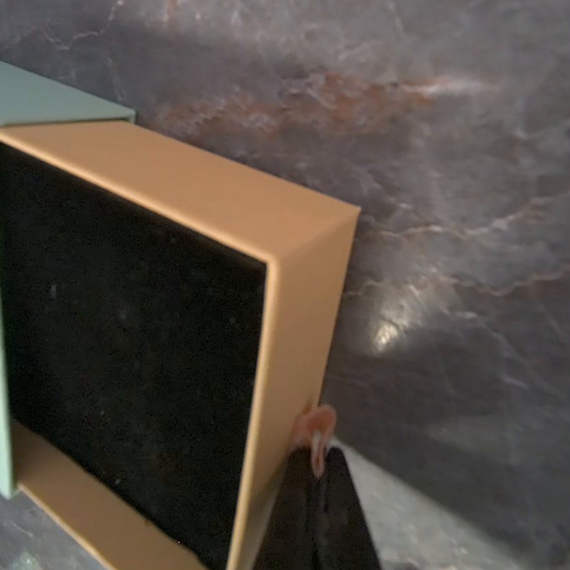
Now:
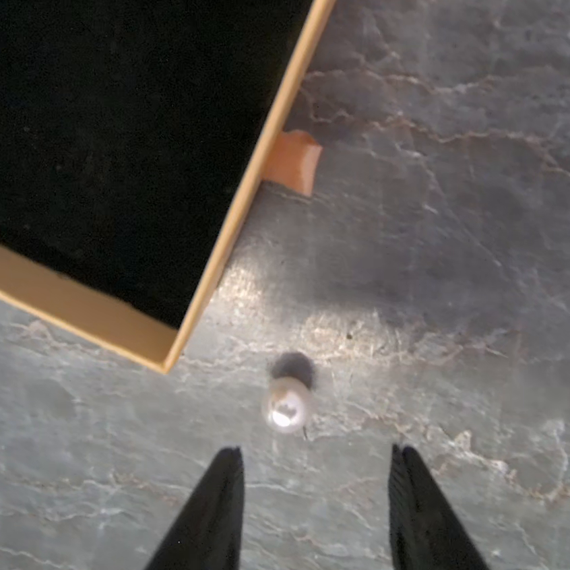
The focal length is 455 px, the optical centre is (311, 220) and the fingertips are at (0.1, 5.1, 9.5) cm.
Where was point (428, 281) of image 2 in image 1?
[548, 480]
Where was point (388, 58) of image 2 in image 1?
[399, 212]
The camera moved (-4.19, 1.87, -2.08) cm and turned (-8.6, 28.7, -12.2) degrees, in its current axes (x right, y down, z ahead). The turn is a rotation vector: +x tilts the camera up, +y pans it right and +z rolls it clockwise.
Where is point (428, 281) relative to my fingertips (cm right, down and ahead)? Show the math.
Match in image 1: (548, 480)
Lens distortion: small
Corrected for the turn = (548, 480) rotated by (8.6, -28.7, 12.2) degrees = (253, 392)
Shift in x = 253 - 428 = -175 px
Pixels from centre = 253 - 311 = -58 px
Depth = (focal length * move right - pixels from centre * move ahead) / shift = (455 * (-4.19) - (-58) * (-2.08)) / (-175) = (-1906.45 - 120.64) / (-175) = -2027.09 / (-175) = 11.6 cm
Right of the camera = (x - centre x) * depth / focal length = (428 - 311) * 11.6 / 455 = 3.0 cm
Down from the camera = (y - centre y) * depth / focal length = (281 - 220) * 11.6 / 455 = 1.6 cm
Offset = (right, down, depth) - fingertips = (3.0, 1.6, 11.6) - (0.1, 5.1, 9.5) = (2.9, -3.5, 2.1) cm
Between the fingers? no
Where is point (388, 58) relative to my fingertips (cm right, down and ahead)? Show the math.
Match in image 1: (399, 212)
Lens distortion: small
Corrected for the turn = (399, 212) rotated by (8.6, -28.7, 12.2) degrees = (174, 135)
Shift in x = 174 - 388 = -214 px
Pixels from centre = 174 - 311 = -137 px
Depth = (focal length * move right - pixels from centre * move ahead) / shift = (455 * (-4.19) - (-137) * (-2.08)) / (-214) = (-1906.45 - 284.96) / (-214) = -2191.41 / (-214) = 10.2 cm
Right of the camera: about 1.7 cm
Down from the camera: about -3.4 cm
Offset = (right, down, depth) - fingertips = (1.7, -3.4, 10.2) - (0.1, 5.1, 9.5) = (1.6, -8.5, 0.7) cm
Between the fingers? no
